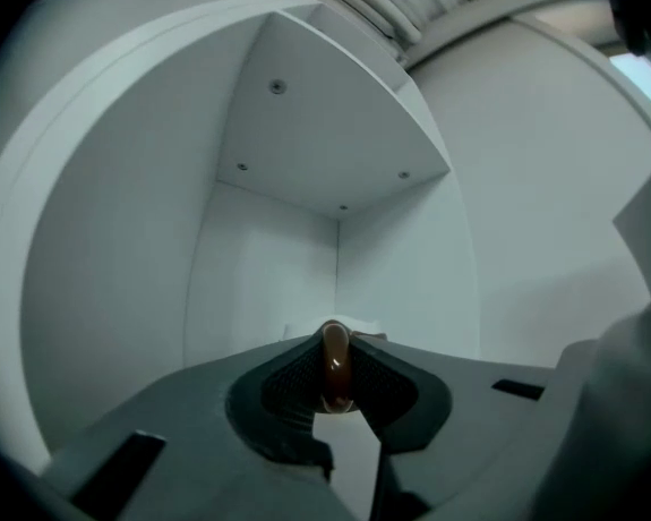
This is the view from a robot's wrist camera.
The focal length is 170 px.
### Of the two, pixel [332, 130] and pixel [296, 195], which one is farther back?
pixel [296, 195]

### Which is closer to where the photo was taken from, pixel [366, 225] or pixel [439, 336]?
pixel [439, 336]

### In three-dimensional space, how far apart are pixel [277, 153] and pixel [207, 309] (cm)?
23.9 centimetres

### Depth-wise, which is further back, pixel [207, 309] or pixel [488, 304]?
pixel [488, 304]

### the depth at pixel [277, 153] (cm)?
19.7 centimetres

